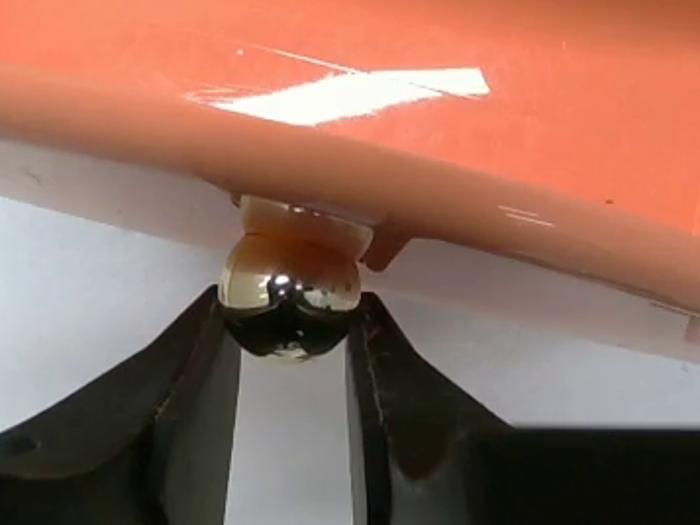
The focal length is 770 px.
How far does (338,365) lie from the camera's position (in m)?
0.330

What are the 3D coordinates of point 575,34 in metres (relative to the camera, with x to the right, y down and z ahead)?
(0.046, -0.046, 0.155)

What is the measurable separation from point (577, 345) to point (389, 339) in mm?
243

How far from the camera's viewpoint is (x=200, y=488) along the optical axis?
104 millimetres

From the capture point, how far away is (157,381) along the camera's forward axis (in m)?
0.096

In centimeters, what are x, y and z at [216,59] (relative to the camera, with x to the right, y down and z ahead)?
(-2.7, -4.1, 15.1)

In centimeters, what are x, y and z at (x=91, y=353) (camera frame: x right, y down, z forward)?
(-11.0, 3.9, 32.5)

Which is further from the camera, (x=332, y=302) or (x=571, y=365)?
(x=571, y=365)

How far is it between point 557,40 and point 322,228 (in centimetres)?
7.7

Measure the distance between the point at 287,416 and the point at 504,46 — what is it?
212 mm

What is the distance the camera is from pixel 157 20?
0.153 metres

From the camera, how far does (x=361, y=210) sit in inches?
3.61

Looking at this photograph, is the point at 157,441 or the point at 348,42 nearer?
the point at 157,441

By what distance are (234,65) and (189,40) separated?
1.1 cm

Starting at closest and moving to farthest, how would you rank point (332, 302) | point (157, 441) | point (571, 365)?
1. point (157, 441)
2. point (332, 302)
3. point (571, 365)

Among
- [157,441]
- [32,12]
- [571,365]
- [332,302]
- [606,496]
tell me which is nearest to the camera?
[606,496]

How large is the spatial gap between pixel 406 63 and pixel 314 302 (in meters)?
0.061

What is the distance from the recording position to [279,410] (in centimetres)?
32.7

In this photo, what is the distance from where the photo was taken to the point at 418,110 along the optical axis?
5.95 inches

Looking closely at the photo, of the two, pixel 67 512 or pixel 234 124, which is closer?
pixel 67 512

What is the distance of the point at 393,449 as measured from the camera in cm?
7.5

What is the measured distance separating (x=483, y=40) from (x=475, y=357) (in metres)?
0.201

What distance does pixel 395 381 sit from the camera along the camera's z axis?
0.097m
